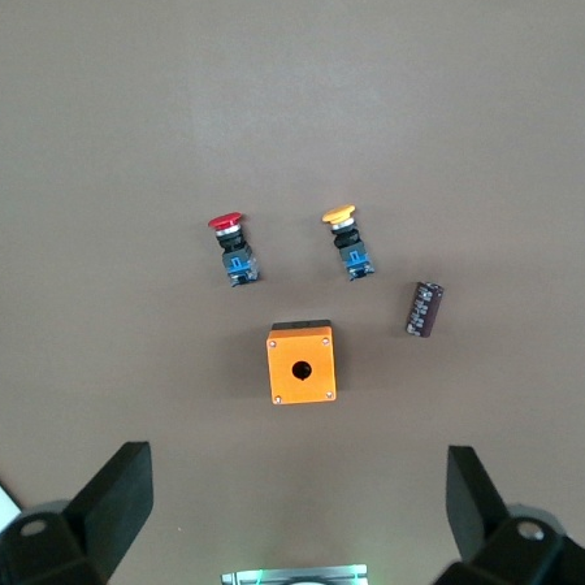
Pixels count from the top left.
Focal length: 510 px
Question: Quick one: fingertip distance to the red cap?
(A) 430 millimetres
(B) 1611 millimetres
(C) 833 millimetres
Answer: A

